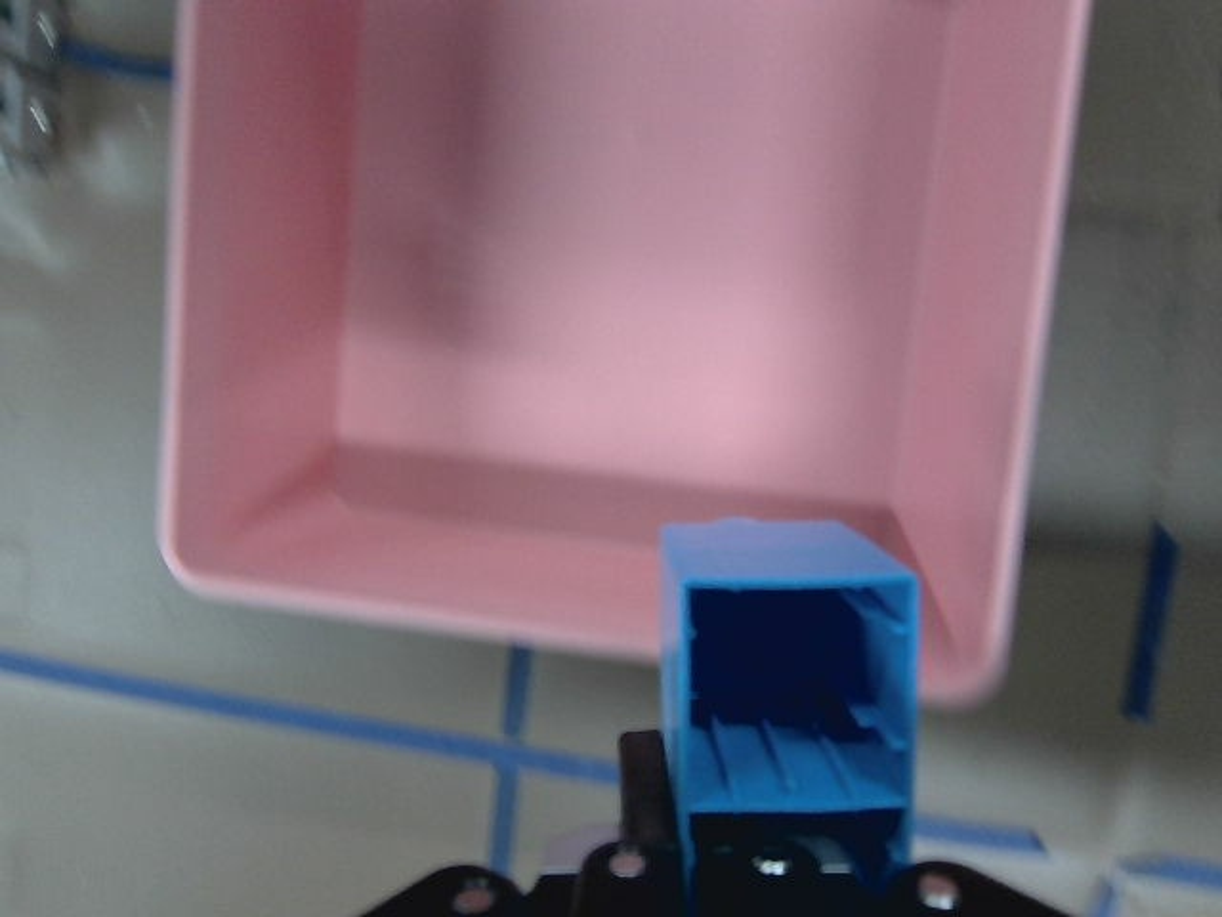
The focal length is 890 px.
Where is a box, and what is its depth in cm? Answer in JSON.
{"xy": [571, 285], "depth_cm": 34.4}
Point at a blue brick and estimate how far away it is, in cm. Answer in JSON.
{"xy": [789, 669], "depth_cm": 17.0}
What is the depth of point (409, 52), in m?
0.34
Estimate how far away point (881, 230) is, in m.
0.33
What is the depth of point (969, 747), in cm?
34.9
